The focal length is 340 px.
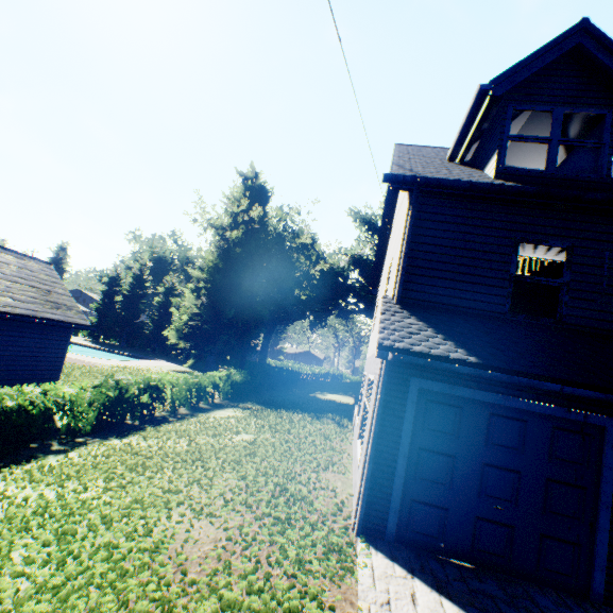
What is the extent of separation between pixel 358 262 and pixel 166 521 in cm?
5012

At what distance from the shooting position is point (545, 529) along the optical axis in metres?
5.89

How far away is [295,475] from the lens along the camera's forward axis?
8.32 meters

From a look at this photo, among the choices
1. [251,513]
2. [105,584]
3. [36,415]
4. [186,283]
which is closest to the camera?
[105,584]

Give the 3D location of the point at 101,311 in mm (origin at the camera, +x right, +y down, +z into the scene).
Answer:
(-30846, 869, 50178)

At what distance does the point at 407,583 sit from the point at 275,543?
6.77 ft

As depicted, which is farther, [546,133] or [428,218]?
[546,133]

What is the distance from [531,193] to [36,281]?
16290mm

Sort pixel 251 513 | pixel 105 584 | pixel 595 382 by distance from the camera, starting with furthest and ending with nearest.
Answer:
pixel 251 513
pixel 595 382
pixel 105 584

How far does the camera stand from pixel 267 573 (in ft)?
15.0

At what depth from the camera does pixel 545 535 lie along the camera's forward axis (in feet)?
19.3

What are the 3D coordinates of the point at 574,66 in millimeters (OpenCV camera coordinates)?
(5614, -5033, 7438)

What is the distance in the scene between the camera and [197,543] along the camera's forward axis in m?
5.35

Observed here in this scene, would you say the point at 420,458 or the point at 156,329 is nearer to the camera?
the point at 420,458

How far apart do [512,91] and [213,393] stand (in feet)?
62.5

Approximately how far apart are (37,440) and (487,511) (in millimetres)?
11497

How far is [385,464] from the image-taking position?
20.9ft

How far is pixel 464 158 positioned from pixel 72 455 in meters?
12.9

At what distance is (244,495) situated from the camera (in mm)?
7163

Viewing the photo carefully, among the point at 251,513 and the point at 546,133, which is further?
the point at 546,133

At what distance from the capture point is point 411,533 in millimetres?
6149

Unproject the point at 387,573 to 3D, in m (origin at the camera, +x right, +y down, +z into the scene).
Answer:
(1.23, 4.09, 5.14)

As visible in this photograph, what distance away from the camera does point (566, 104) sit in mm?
7316
